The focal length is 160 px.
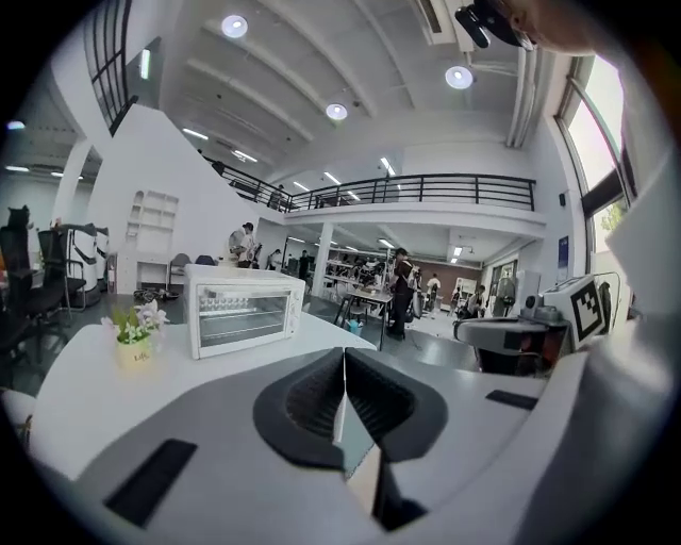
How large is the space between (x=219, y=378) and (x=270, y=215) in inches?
239.86

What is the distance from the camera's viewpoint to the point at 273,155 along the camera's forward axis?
20.968 ft

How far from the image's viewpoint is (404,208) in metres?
3.364

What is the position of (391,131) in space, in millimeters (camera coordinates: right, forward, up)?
(1568, 3963, 4405)

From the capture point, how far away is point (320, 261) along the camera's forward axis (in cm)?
479.5

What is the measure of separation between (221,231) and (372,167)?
6.121 m

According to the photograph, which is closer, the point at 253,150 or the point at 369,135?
the point at 369,135

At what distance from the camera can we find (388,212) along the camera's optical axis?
364.1 cm

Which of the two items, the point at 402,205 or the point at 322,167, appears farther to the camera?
the point at 322,167

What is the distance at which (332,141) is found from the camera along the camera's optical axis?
505.6 cm

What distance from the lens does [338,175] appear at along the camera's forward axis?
6934 millimetres

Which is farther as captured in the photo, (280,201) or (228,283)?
(280,201)

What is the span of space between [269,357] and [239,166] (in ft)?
32.306

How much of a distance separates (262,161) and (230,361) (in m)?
8.939

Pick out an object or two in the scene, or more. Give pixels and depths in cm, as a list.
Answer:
- toaster oven (239, 310): 46.2 cm

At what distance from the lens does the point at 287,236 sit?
7.559m

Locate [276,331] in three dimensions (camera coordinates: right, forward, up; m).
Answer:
(-0.260, 0.596, -0.240)

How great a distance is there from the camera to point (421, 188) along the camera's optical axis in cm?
339.7
